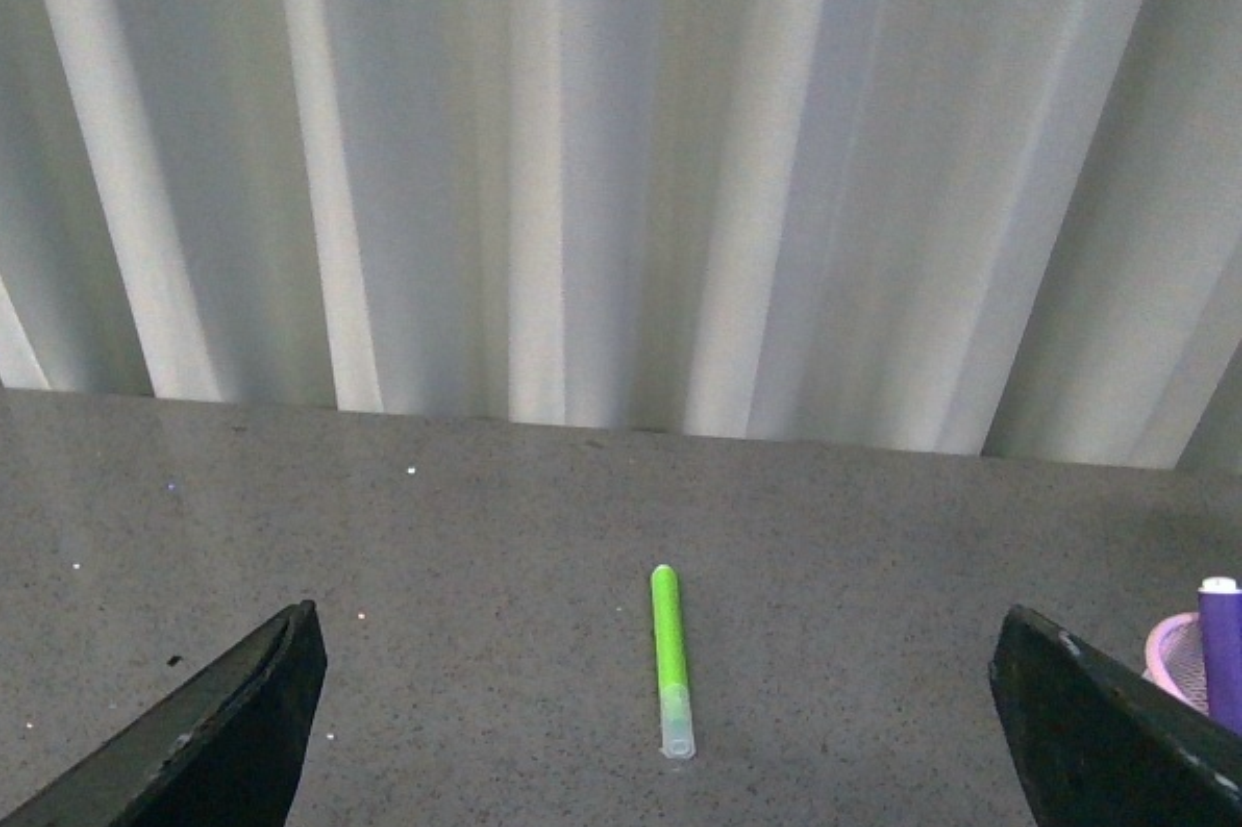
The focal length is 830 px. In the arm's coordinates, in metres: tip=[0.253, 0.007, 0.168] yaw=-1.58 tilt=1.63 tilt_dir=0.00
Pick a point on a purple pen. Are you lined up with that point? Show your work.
Purple pen: at (1222, 598)
Spot straight below the gripper: below the image
Gap right in the image ≈ 0.272 m
Gap up in the image ≈ 0.208 m
Image right, in the arm's axes = (cos(yaw), sin(yaw)) = (cos(-1.58), sin(-1.58)) = (-0.009, -1.000)
Image up, in the arm's axes = (-sin(yaw), cos(yaw)) = (1.000, -0.009)
Move = gap right · image right + gap up · image up = 0.272 · (-0.009, -1.000) + 0.208 · (1.000, -0.009) = (0.206, -0.274) m
New position = tip + move = (0.253, 0.007) + (0.206, -0.274) = (0.459, -0.267) m
Distance to move = √(0.206² + (-0.274)²) = 0.343 m
Lined up (within 0.02 m)? 0.343 ≥ 0.02, so no
